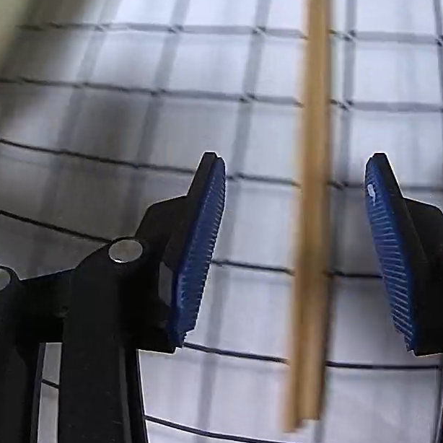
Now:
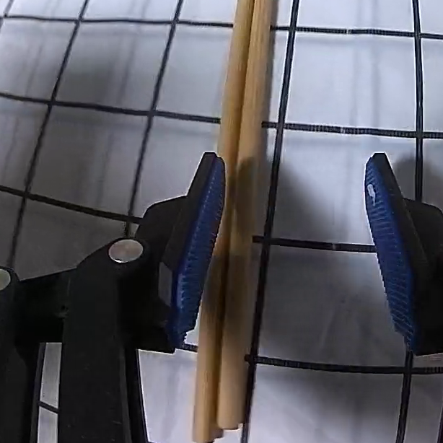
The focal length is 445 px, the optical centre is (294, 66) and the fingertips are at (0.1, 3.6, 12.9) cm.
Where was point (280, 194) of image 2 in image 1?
[345, 238]
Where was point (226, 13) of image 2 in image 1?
[289, 91]
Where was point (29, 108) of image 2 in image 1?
[115, 170]
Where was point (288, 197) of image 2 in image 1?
[352, 240]
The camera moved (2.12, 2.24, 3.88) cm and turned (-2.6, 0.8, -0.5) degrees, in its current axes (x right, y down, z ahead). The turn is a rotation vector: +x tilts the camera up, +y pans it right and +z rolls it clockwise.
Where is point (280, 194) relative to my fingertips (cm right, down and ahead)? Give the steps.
Match in image 1: (345, 238)
Lens distortion: noticeable, but triangulation still works here
Without the rotation = (345, 238) rotated by (2.6, -0.8, 0.5) degrees = (337, 215)
Parallax in x = 337 - 280 = 57 px
Pixels from centre = 337 - 294 = 43 px
Depth = (focal length × move right - pixels from centre × move ahead) / parallax = (445 × 2.12 - 43 × 3.88) / 57 = (943.4 - 166.84) / 57 = 776.56 / 57 = 13.6 cm
Right of the camera = (x - centre x) × depth / focal length = (280 - 294) × 13.6 / 445 = -0.4 cm
Down from the camera = (y - centre y) × depth / focal length = (194 - 66) × 13.6 / 445 = 3.9 cm
From the fingertips = (right, down, depth) - fingertips = (-0.4, 3.9, 13.6) - (0.1, 3.6, 12.9) = (-0.5, 0.3, 0.7) cm
If I closed now, would that point be between the fingertips? maybe
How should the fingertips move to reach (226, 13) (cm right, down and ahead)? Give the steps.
Match in image 1: (289, 91)
Lens distortion: small
Without the rotation = (289, 91) rotated by (2.6, -0.8, 0.5) degrees = (283, 71)
Parallax in y = 71 - 13 = 58 px
Pixels from centre = 71 - 66 = 5 px
Depth = (focal length × move down - pixels from centre × move ahead) / parallax = (445 × 2.24 - 5 × 3.88) / 58 = (996.8 - 19.4) / 58 = 977.4 / 58 = 16.9 cm
Right of the camera = (x - centre x) × depth / focal length = (226 - 294) × 16.9 / 445 = -2.6 cm
Down from the camera = (y - centre y) × depth / focal length = (13 - 66) × 16.9 / 445 = -2.0 cm
From the fingertips = (right, down, depth) - fingertips = (-2.6, -2.0, 16.9) - (0.1, 3.6, 12.9) = (-2.7, -5.6, 4.0) cm
If I closed now, would that point be between the fingertips? no
